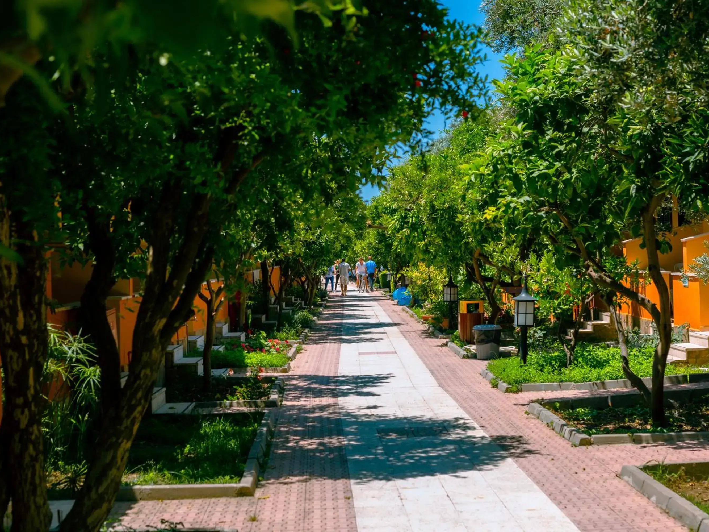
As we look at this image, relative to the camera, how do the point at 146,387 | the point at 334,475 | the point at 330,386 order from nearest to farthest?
the point at 146,387 → the point at 334,475 → the point at 330,386

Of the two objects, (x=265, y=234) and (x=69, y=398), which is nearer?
(x=69, y=398)

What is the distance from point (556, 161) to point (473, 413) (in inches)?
179

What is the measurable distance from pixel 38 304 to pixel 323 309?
113 ft

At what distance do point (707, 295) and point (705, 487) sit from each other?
27.6ft

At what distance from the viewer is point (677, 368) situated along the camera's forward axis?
13688 mm

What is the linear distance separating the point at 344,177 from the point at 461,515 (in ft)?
10.8

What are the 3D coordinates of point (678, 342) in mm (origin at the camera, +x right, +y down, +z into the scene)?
(6243, 1476, 15138)

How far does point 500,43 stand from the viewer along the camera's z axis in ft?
77.6

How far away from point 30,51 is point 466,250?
19.0 m

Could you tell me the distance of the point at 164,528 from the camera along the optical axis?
6.49 m

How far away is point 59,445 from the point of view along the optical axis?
327 inches

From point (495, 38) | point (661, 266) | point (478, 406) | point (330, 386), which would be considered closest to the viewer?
point (478, 406)

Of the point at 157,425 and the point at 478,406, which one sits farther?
the point at 478,406

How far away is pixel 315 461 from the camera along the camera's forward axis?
9306mm

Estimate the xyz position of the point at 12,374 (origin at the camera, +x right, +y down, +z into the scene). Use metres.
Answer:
(-2.08, 0.66, 4.84)

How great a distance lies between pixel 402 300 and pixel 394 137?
3401cm

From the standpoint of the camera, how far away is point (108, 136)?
568cm

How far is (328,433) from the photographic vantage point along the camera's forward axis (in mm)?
10906

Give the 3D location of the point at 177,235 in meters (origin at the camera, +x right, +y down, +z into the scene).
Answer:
(-1.70, -0.29, 7.61)

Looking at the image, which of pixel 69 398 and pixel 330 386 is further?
pixel 330 386

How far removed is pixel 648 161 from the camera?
7.51 meters

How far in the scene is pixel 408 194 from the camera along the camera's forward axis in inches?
901
